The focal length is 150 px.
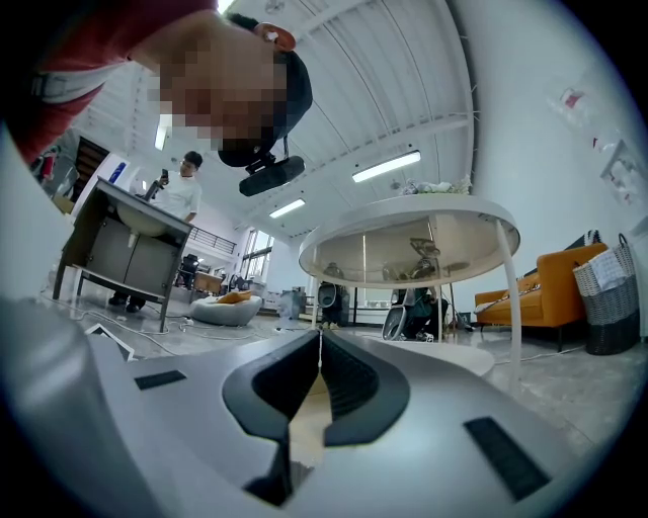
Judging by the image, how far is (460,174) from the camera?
2.192 metres

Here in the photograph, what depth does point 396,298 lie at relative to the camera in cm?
175.2

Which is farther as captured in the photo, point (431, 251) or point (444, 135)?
point (444, 135)

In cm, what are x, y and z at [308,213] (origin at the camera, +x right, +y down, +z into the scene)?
(-45.3, -113.6, 398.4)

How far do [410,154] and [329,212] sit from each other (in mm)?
2381

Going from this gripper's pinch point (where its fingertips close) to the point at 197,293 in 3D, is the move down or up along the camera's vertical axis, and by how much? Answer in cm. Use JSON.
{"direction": "down", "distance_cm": 75.7}

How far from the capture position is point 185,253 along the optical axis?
5848 mm

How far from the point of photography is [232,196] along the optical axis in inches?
135.73

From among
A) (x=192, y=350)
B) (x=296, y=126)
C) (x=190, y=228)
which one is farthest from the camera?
(x=296, y=126)

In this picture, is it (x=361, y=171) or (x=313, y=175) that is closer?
(x=361, y=171)

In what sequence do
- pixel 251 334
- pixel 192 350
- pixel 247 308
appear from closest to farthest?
1. pixel 192 350
2. pixel 251 334
3. pixel 247 308

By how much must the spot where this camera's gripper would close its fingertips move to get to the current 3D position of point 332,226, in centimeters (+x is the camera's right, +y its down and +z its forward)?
(1.8, -9.9, 12.3)

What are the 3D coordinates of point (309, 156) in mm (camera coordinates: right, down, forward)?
(-280, -1752, 2400)

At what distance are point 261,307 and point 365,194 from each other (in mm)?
3854

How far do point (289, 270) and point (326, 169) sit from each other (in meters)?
3.298

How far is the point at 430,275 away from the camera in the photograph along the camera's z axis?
0.462 m

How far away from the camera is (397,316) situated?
1.569m

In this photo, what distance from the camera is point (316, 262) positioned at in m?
0.403

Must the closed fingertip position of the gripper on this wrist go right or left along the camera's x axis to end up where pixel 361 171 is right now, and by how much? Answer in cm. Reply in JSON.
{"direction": "right", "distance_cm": 58.7}

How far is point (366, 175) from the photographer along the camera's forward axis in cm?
227.5

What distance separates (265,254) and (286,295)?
2.429 metres

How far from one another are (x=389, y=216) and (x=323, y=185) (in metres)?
3.168

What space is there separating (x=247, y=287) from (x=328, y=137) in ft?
14.085

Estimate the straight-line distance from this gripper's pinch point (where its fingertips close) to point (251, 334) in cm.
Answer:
150.7

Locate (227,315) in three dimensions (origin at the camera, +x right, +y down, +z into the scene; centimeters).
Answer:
(-100.5, 59.9, 137.1)

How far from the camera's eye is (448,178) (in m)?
2.364
